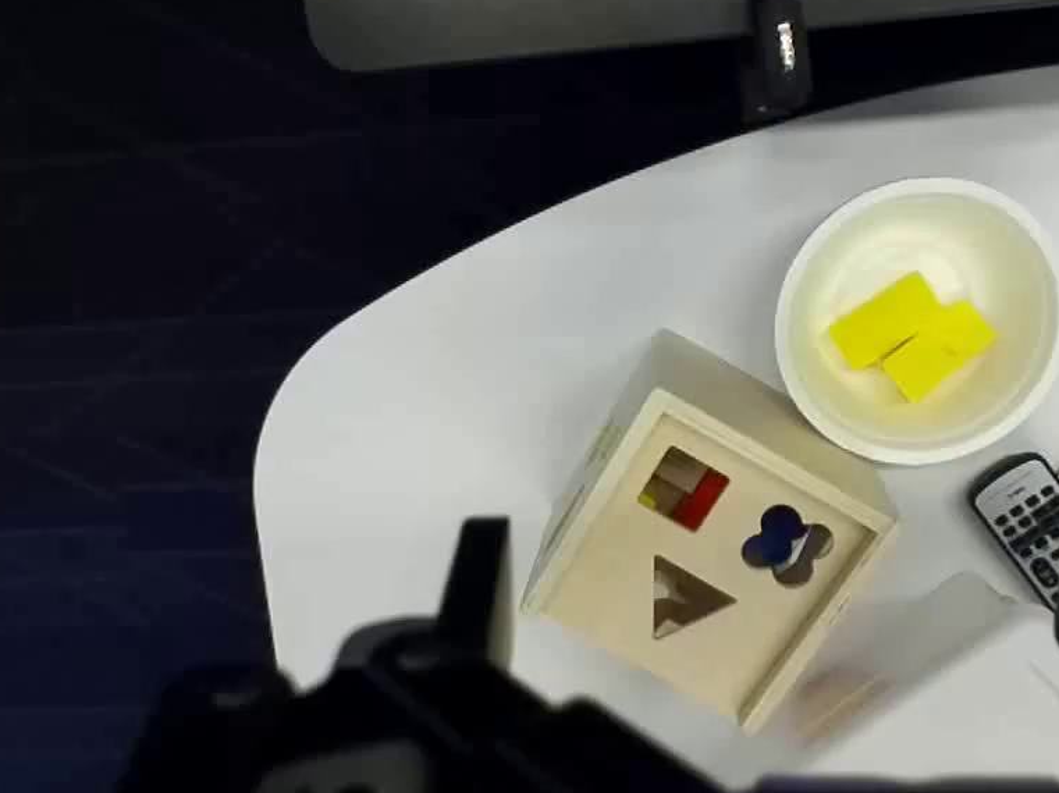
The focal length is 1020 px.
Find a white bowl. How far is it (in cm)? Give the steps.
Position in the image: (1015, 395)
Endpoints: (919, 180), (919, 465)
Span in the image = 465 - 180 = 285 px
Real span: about 14.9 cm
Distance from the camera = focal length * real span / span in the image = 1020 * 14.9 / 285 = 53.3 cm
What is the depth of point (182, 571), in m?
1.499
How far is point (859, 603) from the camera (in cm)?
63.8
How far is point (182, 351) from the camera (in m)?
1.393
